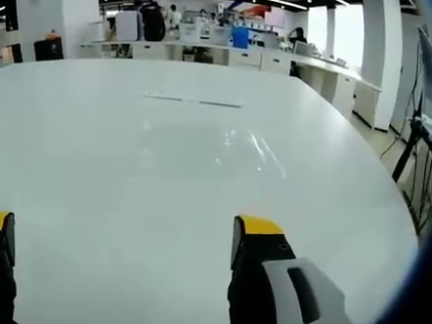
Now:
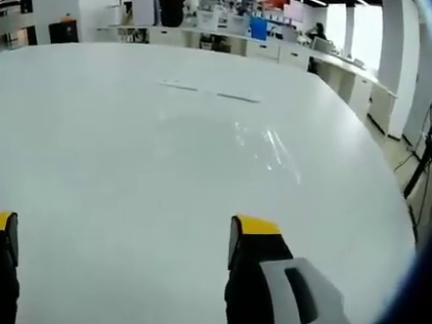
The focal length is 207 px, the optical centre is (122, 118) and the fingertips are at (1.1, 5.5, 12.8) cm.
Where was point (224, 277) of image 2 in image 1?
[225, 278]
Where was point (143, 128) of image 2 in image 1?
[132, 137]
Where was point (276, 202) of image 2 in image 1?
[266, 199]
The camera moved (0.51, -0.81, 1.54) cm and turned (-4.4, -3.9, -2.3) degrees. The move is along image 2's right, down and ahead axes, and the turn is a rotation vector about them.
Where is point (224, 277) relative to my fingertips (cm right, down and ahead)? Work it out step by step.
Same point in image 1: (225, 278)
Lens distortion: too large to triangulate
Depth by eye ≈ 13.4 cm
Right of the camera ≈ 9.7 cm
Down from the camera ≈ 15.1 cm
From the fingertips = (right, down, depth) - fingertips = (9.7, 15.1, 13.4) - (1.1, 5.5, 12.8) = (8.6, 9.6, 0.6) cm
Would closing now pinch that exact spot? no
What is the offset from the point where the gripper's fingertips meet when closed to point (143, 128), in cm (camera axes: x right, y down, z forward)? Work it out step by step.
Same point in image 1: (132, 137)
Lens distortion: small
With the camera's turn undone = (132, 137) rotated by (4.4, 3.9, 2.3) degrees = (146, 122)
Disparity in y = 122 - 128 = -6 px, too small to triangulate
Depth by eye ≈ 37.5 cm
Right of the camera = (x - centre x) · depth / focal length = (143 - 122) · 37.5 / 207 = 3.8 cm
Down from the camera = (y - centre y) · depth / focal length = (128 - 118) · 37.5 / 207 = 1.8 cm
From the fingertips = (right, down, depth) - fingertips = (3.8, 1.8, 37.5) - (1.1, 5.5, 12.8) = (2.7, -3.7, 24.7) cm
Would closing now pinch that exact spot? no
